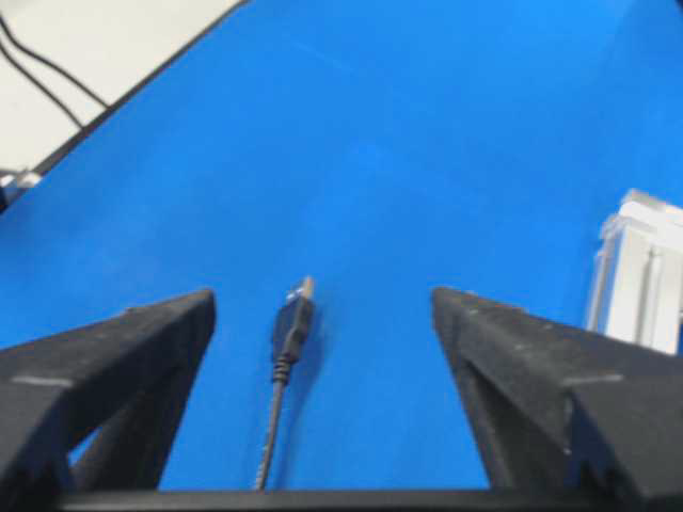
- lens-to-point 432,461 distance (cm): 24.9
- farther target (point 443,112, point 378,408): point 443,112
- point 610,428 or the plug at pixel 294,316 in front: point 610,428
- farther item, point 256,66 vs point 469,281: point 256,66
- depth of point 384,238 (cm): 31.4
